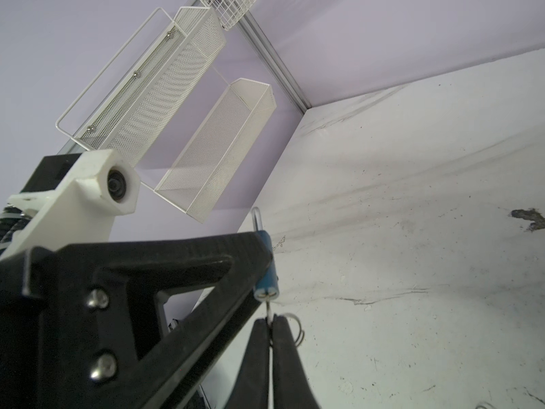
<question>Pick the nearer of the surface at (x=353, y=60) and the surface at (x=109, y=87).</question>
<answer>the surface at (x=109, y=87)</answer>
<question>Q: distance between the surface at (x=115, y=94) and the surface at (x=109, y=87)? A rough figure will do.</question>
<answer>2 cm</answer>
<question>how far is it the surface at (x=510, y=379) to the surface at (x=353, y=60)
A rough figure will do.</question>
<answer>58 cm</answer>
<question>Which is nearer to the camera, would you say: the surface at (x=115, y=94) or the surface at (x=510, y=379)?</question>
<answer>the surface at (x=510, y=379)</answer>
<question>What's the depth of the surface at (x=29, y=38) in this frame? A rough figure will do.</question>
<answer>39 cm</answer>
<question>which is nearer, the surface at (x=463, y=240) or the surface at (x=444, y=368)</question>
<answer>the surface at (x=444, y=368)</answer>
